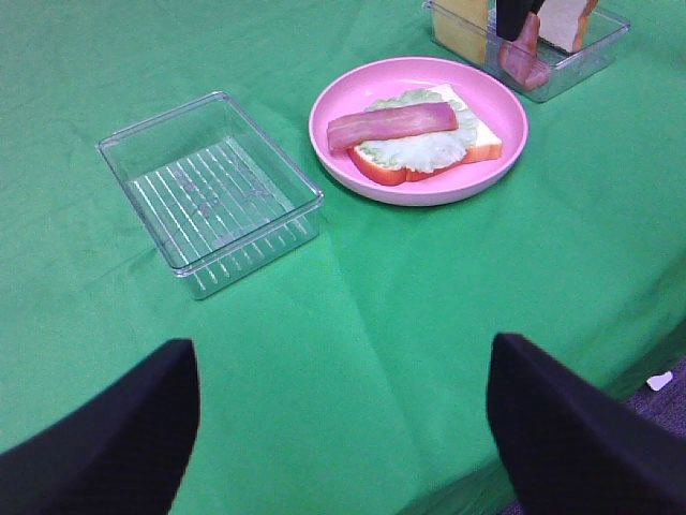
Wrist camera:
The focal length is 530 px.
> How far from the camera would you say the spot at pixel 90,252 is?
468 millimetres
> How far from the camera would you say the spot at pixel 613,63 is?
612 millimetres
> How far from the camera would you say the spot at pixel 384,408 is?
365 millimetres
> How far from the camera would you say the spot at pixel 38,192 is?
521 millimetres
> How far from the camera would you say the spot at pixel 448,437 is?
351 millimetres
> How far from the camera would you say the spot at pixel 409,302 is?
419 millimetres
